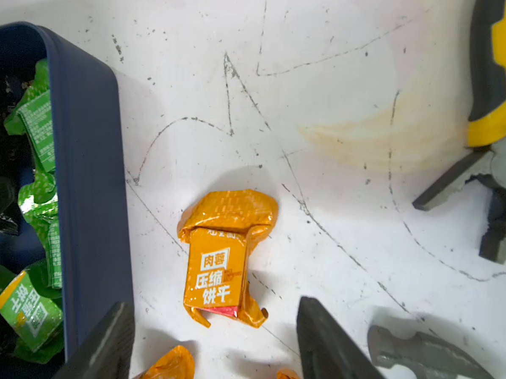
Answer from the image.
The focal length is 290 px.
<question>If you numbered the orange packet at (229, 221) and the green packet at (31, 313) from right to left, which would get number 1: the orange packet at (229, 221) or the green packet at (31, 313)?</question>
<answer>the orange packet</answer>
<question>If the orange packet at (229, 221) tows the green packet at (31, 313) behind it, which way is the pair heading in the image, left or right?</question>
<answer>right</answer>
